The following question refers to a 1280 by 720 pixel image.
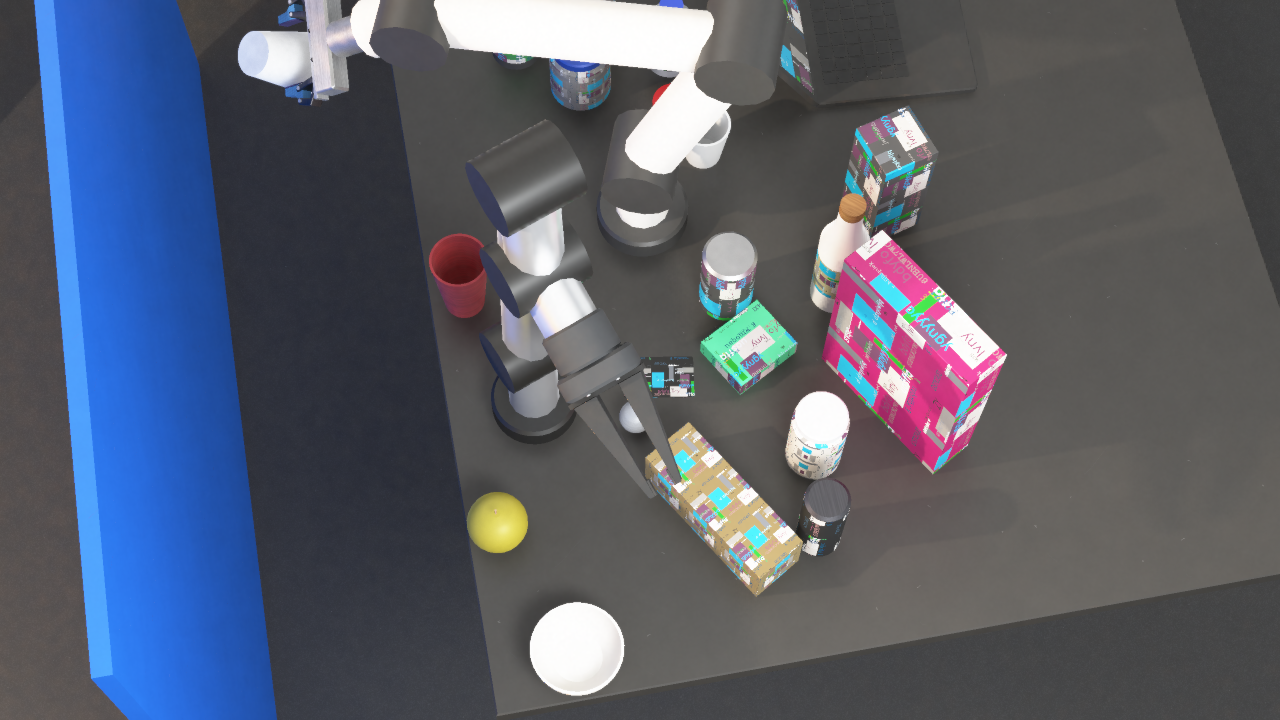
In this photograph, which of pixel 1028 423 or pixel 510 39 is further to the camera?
pixel 1028 423

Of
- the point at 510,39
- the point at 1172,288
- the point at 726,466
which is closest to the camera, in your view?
the point at 510,39

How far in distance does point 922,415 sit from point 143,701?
92.9 cm

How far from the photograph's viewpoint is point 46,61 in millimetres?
2159

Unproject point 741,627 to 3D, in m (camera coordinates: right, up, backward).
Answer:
(0.118, -0.311, -2.390)

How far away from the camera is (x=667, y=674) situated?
236.7cm

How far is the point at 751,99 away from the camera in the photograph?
2.203 metres

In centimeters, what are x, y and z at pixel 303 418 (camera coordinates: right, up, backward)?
(-53.7, -9.3, -327.6)

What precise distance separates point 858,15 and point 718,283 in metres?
0.487

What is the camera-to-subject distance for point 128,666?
198.1 cm

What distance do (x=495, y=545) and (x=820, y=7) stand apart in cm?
86.0

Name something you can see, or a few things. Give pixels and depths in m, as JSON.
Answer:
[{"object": "bowl", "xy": [577, 648], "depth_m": 2.374}, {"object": "card", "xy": [669, 376], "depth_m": 2.514}]

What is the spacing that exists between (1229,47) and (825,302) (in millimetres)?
1391

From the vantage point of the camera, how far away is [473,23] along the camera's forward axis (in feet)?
7.287

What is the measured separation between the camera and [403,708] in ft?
10.143

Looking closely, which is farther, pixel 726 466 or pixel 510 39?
pixel 726 466

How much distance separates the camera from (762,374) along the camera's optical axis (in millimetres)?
2504

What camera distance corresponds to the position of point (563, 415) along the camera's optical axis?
8.057ft
